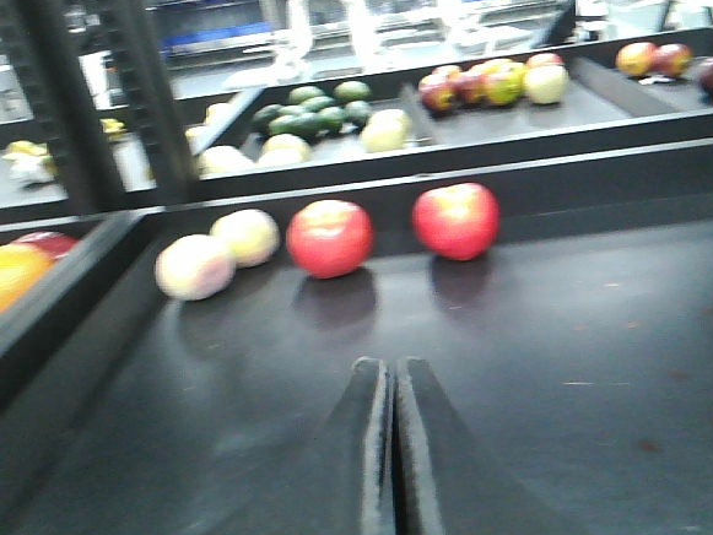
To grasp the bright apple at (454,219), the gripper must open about 10.4 cm.
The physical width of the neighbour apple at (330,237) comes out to 10.6 cm.
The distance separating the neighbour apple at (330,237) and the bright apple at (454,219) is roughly 14.6 cm.
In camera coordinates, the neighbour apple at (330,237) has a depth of 70.8 cm.
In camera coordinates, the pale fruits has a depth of 71.3 cm.
